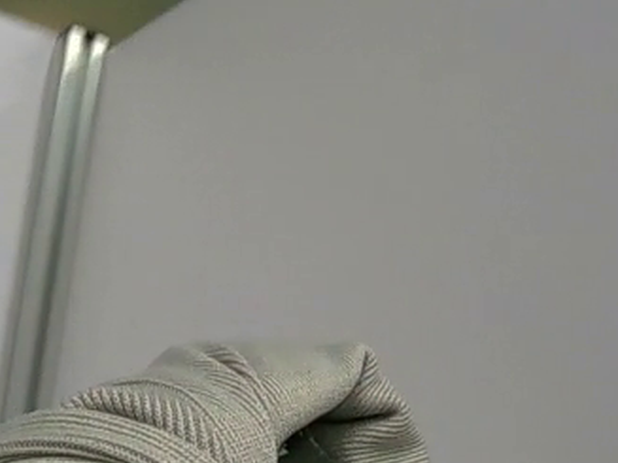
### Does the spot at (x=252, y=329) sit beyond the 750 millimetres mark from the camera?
no

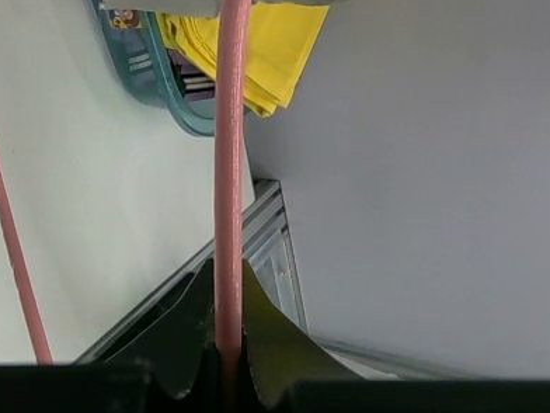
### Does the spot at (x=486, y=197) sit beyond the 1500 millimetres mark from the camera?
no

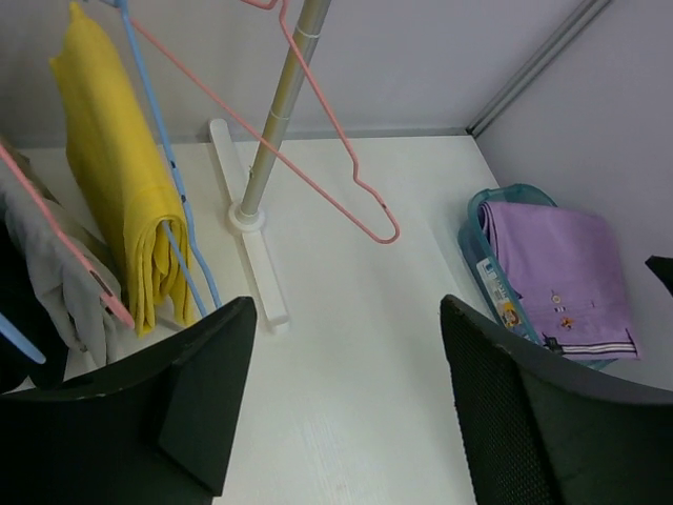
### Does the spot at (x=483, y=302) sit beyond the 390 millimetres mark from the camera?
yes

